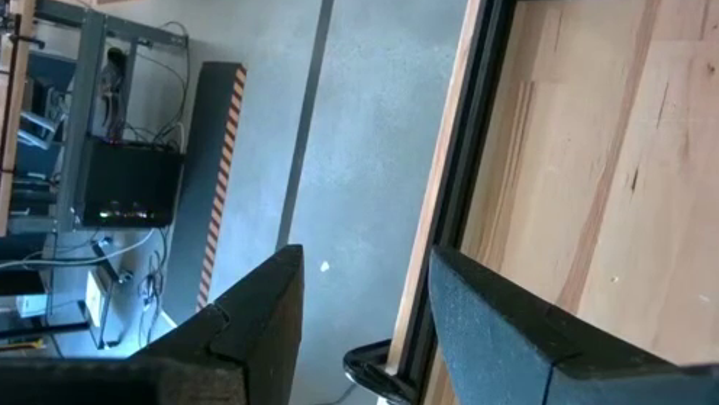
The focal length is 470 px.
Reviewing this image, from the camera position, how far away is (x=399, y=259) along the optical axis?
1.540 meters

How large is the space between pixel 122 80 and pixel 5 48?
61.2cm

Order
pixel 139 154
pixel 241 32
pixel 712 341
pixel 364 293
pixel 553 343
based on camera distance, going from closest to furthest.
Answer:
pixel 553 343, pixel 712 341, pixel 364 293, pixel 241 32, pixel 139 154

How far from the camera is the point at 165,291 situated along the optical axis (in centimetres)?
278.6

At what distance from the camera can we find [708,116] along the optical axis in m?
0.278

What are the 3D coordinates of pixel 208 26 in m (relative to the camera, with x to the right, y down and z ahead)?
(-0.867, -1.003, 2.593)

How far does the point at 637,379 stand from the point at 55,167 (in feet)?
11.425

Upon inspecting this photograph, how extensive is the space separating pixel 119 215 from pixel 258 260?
1043 millimetres

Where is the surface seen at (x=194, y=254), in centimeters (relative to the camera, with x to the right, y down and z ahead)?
(-91.1, 28.7, 255.3)

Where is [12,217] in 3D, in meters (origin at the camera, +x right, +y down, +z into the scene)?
(-1.896, 0.081, 2.433)

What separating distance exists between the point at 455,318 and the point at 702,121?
268 millimetres

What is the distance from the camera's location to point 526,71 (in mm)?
354

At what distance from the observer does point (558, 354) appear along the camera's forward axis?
63mm

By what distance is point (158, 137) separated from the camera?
2820 millimetres

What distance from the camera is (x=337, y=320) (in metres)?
1.740

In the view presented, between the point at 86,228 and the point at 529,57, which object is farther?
the point at 86,228

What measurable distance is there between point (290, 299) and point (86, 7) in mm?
3054

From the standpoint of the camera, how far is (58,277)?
356.1 cm

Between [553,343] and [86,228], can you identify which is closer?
[553,343]

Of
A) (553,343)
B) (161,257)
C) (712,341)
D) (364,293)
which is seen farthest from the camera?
(161,257)

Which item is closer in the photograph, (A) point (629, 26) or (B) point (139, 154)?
(A) point (629, 26)

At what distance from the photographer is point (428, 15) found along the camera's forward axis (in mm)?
1493

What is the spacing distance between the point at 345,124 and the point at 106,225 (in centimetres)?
164.7
